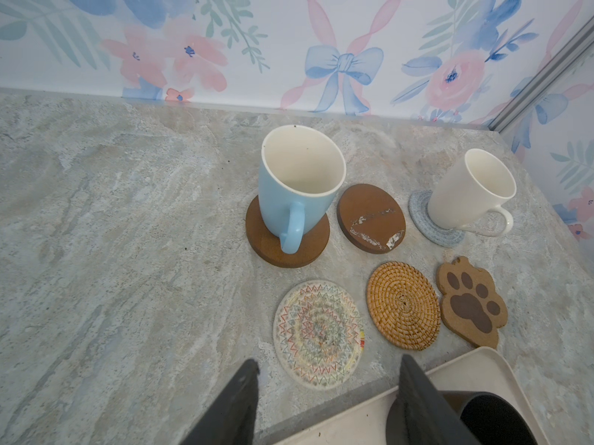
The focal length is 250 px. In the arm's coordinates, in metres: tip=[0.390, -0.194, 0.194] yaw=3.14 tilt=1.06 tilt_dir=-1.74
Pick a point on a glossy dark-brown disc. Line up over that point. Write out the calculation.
Glossy dark-brown disc: pixel (372, 217)
Going straight down, the gripper lands at: (267, 390)
Offset right in the picture ≈ 0.128 m
Offset up in the picture ≈ 0.202 m
Picture right, in the arm's axes = (cos(yaw), sin(yaw)) = (cos(3.14), sin(3.14)) = (-1.000, 0.002)
Picture up, in the arm's axes = (-sin(yaw), cos(yaw)) = (-0.002, -1.000)
Move = offset right × picture right + offset up × picture up = 0.128 × (-1.000, 0.002) + 0.202 × (-0.002, -1.000) = (-0.128, -0.202) m
Target = tip + move = (0.390, -0.194) + (-0.128, -0.202) = (0.262, -0.396) m
Distance to move = √((-0.128)² + (-0.202)²) = 0.239 m
Lined up already (within 0.02 m)? 0.239 ≥ 0.02, so no
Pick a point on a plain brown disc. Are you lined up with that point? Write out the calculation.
Plain brown disc: pixel (268, 247)
Going straight down, the gripper lands at: (267, 390)
Offset right in the picture ≈ -0.016 m
Offset up in the picture ≈ 0.135 m
Picture right, in the arm's axes = (cos(yaw), sin(yaw)) = (cos(3.14), sin(3.14)) = (-1.000, 0.002)
Picture up, in the arm's axes = (-sin(yaw), cos(yaw)) = (-0.002, -1.000)
Move = offset right × picture right + offset up × picture up = -0.016 × (-1.000, 0.002) + 0.135 × (-0.002, -1.000) = (0.016, -0.135) m
Target = tip + move = (0.390, -0.194) + (0.016, -0.135) = (0.406, -0.329) m
Distance to move = √(0.016² + (-0.135)²) = 0.136 m
Lined up (within 0.02 m)? 0.136 ≥ 0.02, so no
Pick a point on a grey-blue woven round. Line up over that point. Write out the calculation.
Grey-blue woven round: pixel (422, 219)
Going straight down, the gripper lands at: (267, 390)
Offset right in the picture ≈ 0.223 m
Offset up in the picture ≈ 0.220 m
Picture right, in the arm's axes = (cos(yaw), sin(yaw)) = (cos(3.14), sin(3.14)) = (-1.000, 0.002)
Picture up, in the arm's axes = (-sin(yaw), cos(yaw)) = (-0.002, -1.000)
Move = offset right × picture right + offset up × picture up = 0.223 × (-1.000, 0.002) + 0.220 × (-0.002, -1.000) = (-0.223, -0.220) m
Target = tip + move = (0.390, -0.194) + (-0.223, -0.220) = (0.167, -0.414) m
Distance to move = √((-0.223)² + (-0.220)²) = 0.313 m
Lined up already (within 0.02 m)? 0.313 ≥ 0.02, so no
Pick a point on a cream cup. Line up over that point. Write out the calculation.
Cream cup: pixel (472, 193)
Going straight down, the gripper lands at: (267, 390)
Offset right in the picture ≈ 0.236 m
Offset up in the picture ≈ 0.205 m
Picture right, in the arm's axes = (cos(yaw), sin(yaw)) = (cos(3.14), sin(3.14)) = (-1.000, 0.002)
Picture up, in the arm's axes = (-sin(yaw), cos(yaw)) = (-0.002, -1.000)
Move = offset right × picture right + offset up × picture up = 0.236 × (-1.000, 0.002) + 0.205 × (-0.002, -1.000) = (-0.236, -0.205) m
Target = tip + move = (0.390, -0.194) + (-0.236, -0.205) = (0.154, -0.399) m
Distance to move = √((-0.236)² + (-0.205)²) = 0.313 m
Lined up already (within 0.02 m)? 0.313 ≥ 0.02, so no
